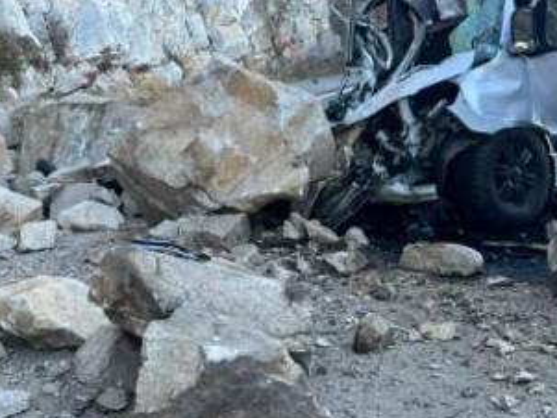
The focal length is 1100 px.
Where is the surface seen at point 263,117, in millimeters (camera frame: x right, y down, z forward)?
(-78, -481, 5779)

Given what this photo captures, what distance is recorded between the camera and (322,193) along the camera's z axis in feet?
20.2

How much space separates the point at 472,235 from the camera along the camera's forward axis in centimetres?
627

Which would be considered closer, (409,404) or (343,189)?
(409,404)

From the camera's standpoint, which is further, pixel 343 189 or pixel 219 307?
pixel 343 189

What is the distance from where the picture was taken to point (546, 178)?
6.20 meters

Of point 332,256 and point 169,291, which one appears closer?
point 169,291

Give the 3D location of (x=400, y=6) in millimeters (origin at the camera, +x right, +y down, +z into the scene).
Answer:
(781, -1296, 7025)

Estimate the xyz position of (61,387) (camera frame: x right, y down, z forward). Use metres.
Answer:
(-0.80, 0.66, 4.07)

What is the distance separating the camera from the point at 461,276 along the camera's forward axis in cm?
546

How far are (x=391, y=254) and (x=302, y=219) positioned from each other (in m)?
0.52

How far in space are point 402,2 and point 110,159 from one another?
7.11ft

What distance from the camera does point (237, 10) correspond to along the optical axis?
20.2 feet

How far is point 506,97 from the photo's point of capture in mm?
6103

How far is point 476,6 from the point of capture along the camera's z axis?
21.0ft

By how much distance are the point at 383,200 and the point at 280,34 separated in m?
1.20

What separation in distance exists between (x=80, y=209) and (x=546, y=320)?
279 centimetres

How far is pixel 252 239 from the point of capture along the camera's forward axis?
5.93 meters

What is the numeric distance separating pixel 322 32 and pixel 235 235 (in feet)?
6.15

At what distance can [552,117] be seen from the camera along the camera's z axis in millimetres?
6176

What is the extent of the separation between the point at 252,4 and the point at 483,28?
52.4 inches

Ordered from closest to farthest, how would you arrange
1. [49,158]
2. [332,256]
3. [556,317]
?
[556,317], [332,256], [49,158]

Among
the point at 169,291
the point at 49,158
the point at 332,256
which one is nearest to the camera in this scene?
the point at 169,291
